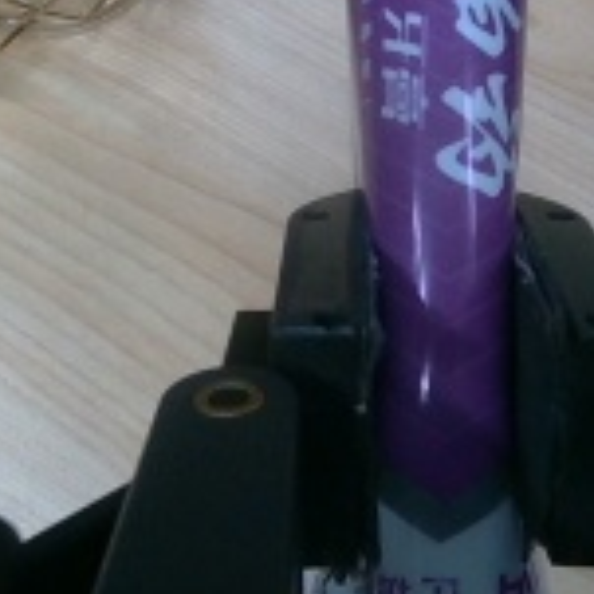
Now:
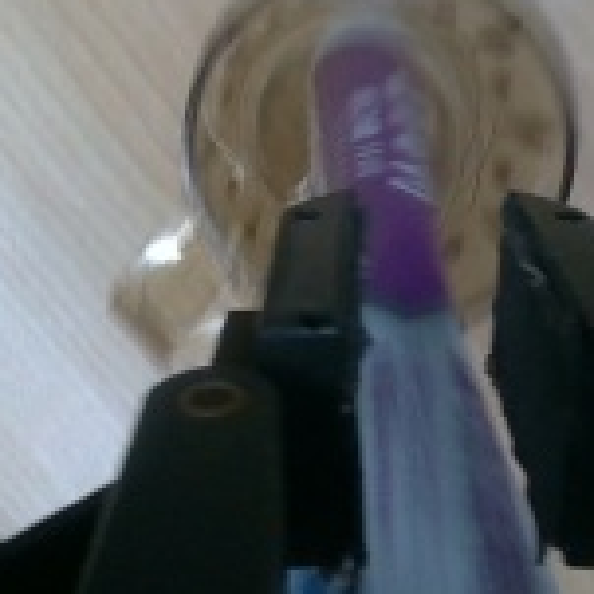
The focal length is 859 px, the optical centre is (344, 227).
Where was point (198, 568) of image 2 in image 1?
on the gripper
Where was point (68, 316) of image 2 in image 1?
out of view
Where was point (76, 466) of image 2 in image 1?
out of view
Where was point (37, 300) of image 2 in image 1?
out of view
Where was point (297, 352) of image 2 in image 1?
on the gripper
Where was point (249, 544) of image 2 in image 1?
on the gripper
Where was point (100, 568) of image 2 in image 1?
on the gripper
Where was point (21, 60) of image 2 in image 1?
out of view
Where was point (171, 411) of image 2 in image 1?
on the gripper
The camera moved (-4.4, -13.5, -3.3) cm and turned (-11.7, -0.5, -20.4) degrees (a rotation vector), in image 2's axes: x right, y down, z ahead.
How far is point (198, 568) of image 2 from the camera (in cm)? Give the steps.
In image 1: it moves with the camera, so can't triangulate
Estimated depth ≈ 5.5 cm
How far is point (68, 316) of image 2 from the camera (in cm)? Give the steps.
In image 1: out of view, so can't triangulate
Estimated depth ≈ 26.4 cm
